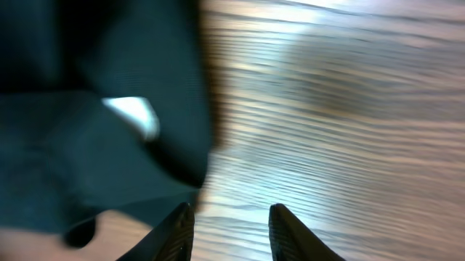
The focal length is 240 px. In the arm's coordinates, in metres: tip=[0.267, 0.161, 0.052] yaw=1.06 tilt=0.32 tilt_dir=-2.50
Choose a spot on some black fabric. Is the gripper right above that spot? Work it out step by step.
Black fabric: pixel (89, 50)
Going straight down, the gripper lands at: (258, 156)
Gap right in the image ≈ -0.113 m
Gap up in the image ≈ 0.065 m
Image right, in the arm's axes = (cos(yaw), sin(yaw)) = (cos(1.06), sin(1.06)) = (0.489, 0.872)
Image up, in the arm's axes = (-sin(yaw), cos(yaw)) = (-0.872, 0.489)
Move = gap right · image right + gap up · image up = -0.113 · (0.489, 0.872) + 0.065 · (-0.872, 0.489) = (-0.112, -0.067) m
Goal = tip + move = (0.267, 0.161) + (-0.112, -0.067) = (0.155, 0.094) m
Distance to move = √((-0.112)² + (-0.067)²) = 0.131 m
Lined up (within 0.02 m)? 0.131 ≥ 0.02, so no
